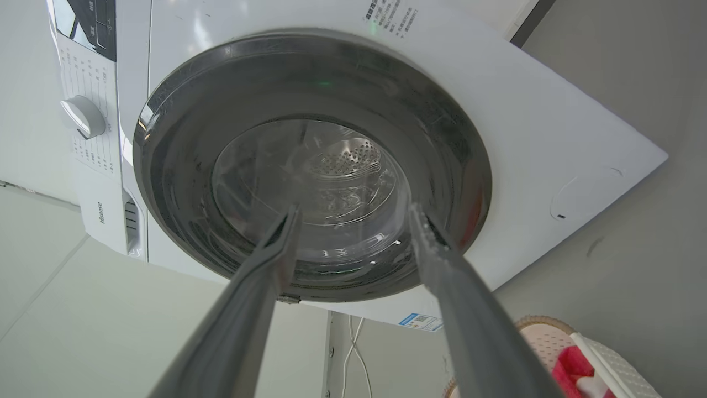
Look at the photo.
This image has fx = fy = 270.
Report the depth value at the surface at (611, 308).
(A) 3.7 inches
(B) 35.4 inches
(C) 7.9 inches
(D) 16.7 inches
D

What's the as-the-crow-flies distance from the surface at (611, 308) to the surface at (170, 295)?
(A) 42.1 inches
(B) 29.9 inches
(C) 83.1 inches
(D) 59.1 inches
D

how far between the surface at (485, 177) and the surface at (368, 253)
(A) 10.1 inches
(B) 5.0 inches
A

Depth of the surface at (194, 307) from the viewer?
(A) 48.5 inches
(B) 27.1 inches
(C) 155.0 inches
(D) 86.7 inches
A

Give the 3D distance separating the surface at (210, 262) and the surface at (78, 364).
(A) 42.0 inches
(B) 59.5 inches
A

Is the surface at (368, 253) less than 40 inches from the camera?
(A) No
(B) Yes
B

Depth estimate for the surface at (170, 295), please.
(A) 25.0 inches
(B) 48.1 inches
(C) 92.7 inches
(D) 12.9 inches
B

Is the surface at (210, 262) at less than 8 inches from the camera?
(A) No
(B) Yes
A

